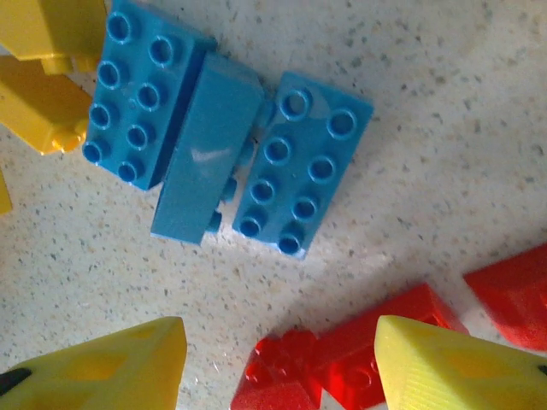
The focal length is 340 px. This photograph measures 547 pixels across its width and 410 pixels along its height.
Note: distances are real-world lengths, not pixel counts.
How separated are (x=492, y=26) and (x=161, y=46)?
0.11 meters

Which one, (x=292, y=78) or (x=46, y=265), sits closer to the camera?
(x=292, y=78)

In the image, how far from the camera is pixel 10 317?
0.757ft

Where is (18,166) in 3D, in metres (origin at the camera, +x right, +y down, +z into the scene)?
(-0.135, -0.022, 0.174)

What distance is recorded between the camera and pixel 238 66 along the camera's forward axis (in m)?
0.12

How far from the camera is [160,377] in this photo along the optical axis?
0.07 meters

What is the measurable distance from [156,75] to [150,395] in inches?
3.85

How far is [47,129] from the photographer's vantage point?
122 mm

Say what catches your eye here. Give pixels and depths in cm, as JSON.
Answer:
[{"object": "outer blue brick", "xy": [303, 171], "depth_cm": 11.6}, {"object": "red bricks", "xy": [342, 354], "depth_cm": 14.5}]

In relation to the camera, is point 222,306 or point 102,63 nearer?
point 102,63

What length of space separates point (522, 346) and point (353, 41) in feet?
0.44

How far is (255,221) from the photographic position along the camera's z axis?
124mm

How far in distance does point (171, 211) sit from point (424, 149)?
95 millimetres

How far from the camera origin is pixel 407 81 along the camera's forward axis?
0.380 feet

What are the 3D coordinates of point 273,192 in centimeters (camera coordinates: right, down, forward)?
(-0.1, -0.6, 11.8)

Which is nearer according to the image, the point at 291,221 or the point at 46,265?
the point at 291,221

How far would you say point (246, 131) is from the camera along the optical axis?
10.6cm

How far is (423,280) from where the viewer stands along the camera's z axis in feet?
0.47
